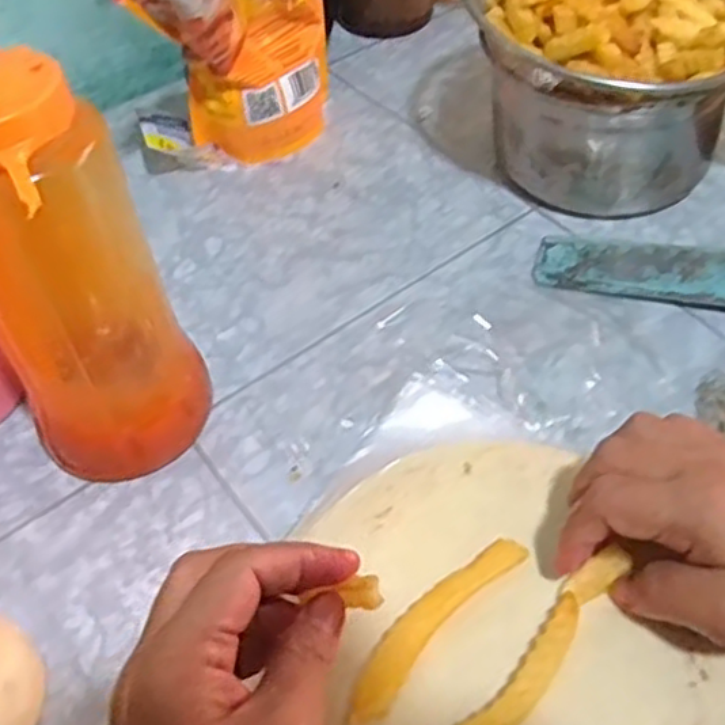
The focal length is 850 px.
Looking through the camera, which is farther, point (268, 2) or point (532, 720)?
point (268, 2)

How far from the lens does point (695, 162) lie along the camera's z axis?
54.3 centimetres

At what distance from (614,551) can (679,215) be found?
0.920 feet

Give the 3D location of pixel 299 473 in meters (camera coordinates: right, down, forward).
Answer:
(-0.031, 0.056, 0.446)

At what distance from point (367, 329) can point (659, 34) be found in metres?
0.25

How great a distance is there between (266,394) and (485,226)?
0.19 meters

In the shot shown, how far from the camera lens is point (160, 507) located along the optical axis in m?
0.44

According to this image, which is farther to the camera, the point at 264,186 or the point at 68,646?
the point at 264,186

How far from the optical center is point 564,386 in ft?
1.50

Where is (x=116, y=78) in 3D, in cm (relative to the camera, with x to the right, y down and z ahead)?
(-20.2, -23.5, 70.8)

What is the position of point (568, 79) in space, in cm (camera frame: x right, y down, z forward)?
(11.7, -16.2, 46.3)

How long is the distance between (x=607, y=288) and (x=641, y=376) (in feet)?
0.23

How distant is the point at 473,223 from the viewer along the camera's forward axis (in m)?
0.56

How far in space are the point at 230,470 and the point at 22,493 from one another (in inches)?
4.09

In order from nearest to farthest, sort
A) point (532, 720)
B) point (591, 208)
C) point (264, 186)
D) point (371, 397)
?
point (532, 720), point (371, 397), point (591, 208), point (264, 186)

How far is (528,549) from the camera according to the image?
37.3 centimetres

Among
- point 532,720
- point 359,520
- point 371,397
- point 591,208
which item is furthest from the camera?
point 591,208

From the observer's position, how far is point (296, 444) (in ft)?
1.50

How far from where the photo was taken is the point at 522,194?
570 millimetres

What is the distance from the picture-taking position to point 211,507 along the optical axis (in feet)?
1.44

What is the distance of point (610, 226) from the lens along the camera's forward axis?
1.800 ft

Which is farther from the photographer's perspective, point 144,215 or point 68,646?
point 144,215

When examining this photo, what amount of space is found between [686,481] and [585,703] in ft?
0.30
